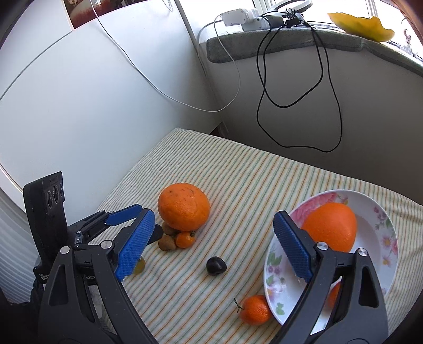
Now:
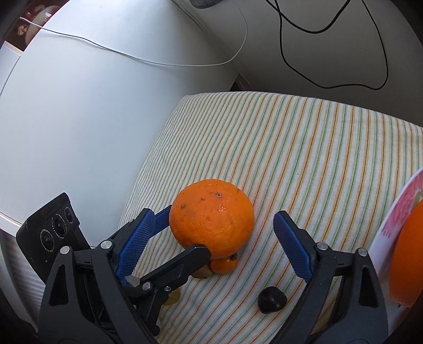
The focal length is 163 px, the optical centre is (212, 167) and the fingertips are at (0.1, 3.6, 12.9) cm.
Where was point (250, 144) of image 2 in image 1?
[217, 170]
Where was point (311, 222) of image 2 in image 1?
[245, 219]
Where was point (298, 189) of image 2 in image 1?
[240, 200]
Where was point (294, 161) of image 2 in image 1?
[240, 184]
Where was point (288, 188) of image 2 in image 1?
[233, 199]
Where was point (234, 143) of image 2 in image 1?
[206, 167]
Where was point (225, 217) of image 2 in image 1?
[195, 201]
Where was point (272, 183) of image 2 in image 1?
[225, 195]
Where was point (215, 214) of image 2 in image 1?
[190, 198]
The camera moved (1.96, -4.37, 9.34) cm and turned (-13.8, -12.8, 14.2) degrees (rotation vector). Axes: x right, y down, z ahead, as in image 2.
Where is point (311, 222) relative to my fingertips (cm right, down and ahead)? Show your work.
In image 1: (245, 219)
Lens distortion: too large to triangulate
Depth by eye ≈ 11.0 cm
Right of the camera ≈ 8.0 cm
Down from the camera ≈ 4.5 cm
Offset = (right, down, depth) − fingertips = (8.0, 4.5, 11.0) − (0.1, 3.6, 12.9) = (7.9, 0.9, -1.9) cm
Would the fingertips close on that exact spot? no
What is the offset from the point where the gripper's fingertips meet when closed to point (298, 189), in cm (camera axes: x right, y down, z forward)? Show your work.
In image 1: (240, 200)
Lens distortion: noticeable, but triangulation still works here
Corrected for the turn = (240, 200) rotated by (13.8, 12.8, -14.2) degrees = (282, 148)
Parallax in y = 148 − 189 = -41 px
Pixels from centre = 148 − 167 = -19 px
Depth = (focal length × move down − pixels from centre × move ahead) / parallax = (163 × (-4.37) − (-19) × 9.34) / (-41) = (-712.31 − (-177.46)) / (-41) = -534.85 / (-41) = 13.0 cm
Right of the camera ≈ 7.7 cm
Down from the camera ≈ 1.9 cm
Offset = (right, down, depth) − fingertips = (7.7, 1.9, 13.0) − (0.1, 3.6, 12.9) = (7.6, -1.7, 0.1) cm
Would the fingertips close on that exact spot? no
